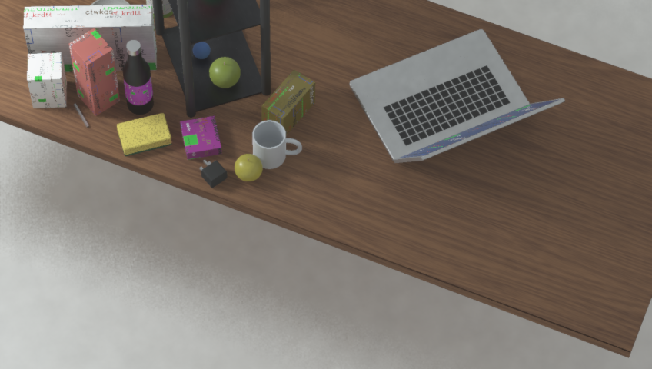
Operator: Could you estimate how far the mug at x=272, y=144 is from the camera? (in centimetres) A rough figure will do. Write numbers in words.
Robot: Four hundred forty centimetres
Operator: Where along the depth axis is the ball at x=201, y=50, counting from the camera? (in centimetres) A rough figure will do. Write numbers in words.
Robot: Four hundred forty-eight centimetres
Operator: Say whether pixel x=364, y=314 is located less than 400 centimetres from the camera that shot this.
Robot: No
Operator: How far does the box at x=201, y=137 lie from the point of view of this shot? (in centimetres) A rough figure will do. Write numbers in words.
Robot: Four hundred thirty-eight centimetres
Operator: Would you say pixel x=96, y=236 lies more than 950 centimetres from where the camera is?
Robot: No
